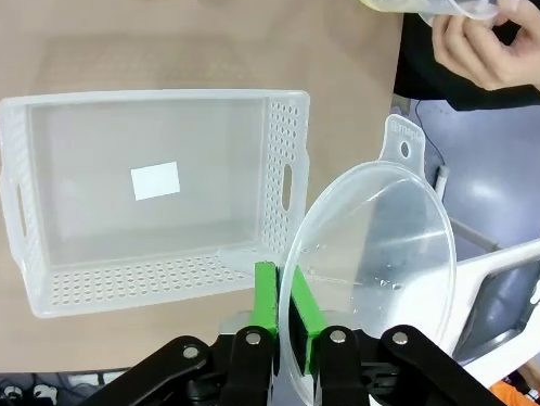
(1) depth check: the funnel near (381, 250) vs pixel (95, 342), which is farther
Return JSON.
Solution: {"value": "pixel (95, 342)"}
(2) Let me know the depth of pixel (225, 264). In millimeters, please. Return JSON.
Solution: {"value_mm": 456}
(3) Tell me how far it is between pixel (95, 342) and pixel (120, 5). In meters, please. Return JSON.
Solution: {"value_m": 0.396}
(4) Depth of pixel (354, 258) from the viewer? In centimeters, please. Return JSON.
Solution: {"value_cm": 17.3}
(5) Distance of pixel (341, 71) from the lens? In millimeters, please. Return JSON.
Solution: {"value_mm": 461}
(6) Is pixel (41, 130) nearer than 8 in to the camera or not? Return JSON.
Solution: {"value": false}
